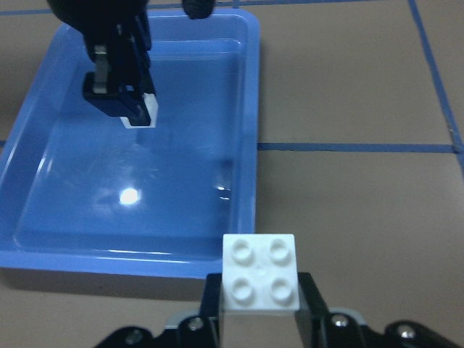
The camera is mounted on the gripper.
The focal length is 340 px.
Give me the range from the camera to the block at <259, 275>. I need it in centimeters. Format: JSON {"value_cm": 14.4}
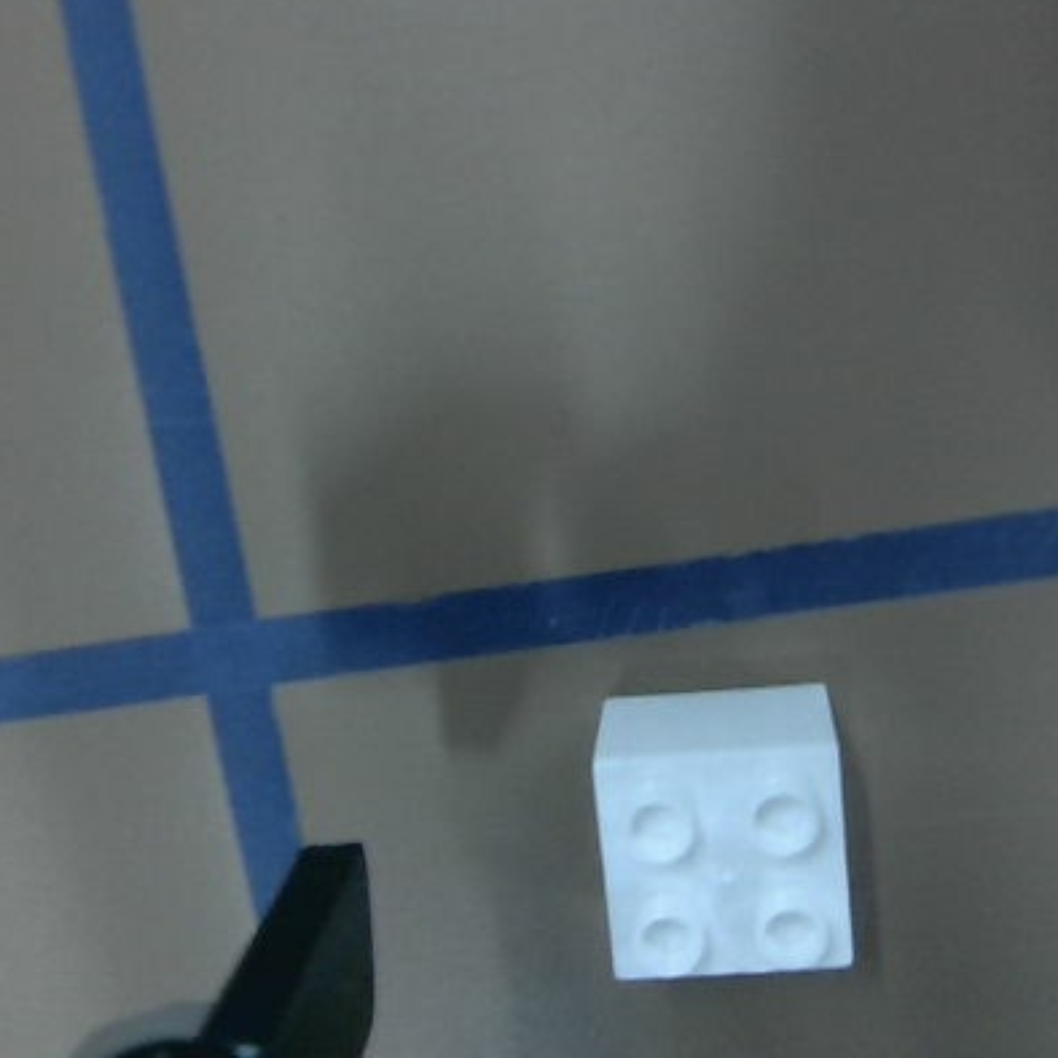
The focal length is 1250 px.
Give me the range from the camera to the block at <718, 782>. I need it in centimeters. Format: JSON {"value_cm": 16.0}
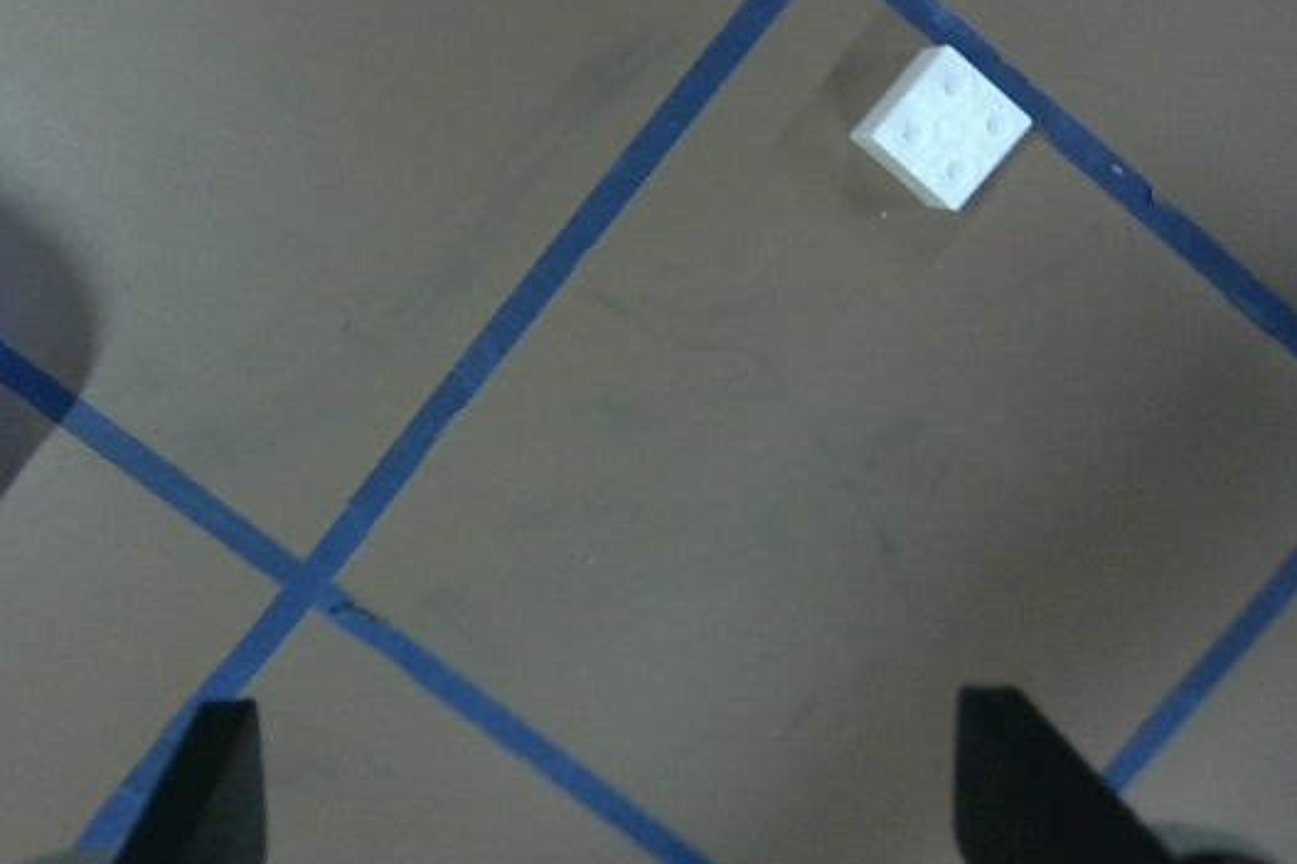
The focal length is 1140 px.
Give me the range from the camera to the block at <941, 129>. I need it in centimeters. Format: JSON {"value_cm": 30.9}
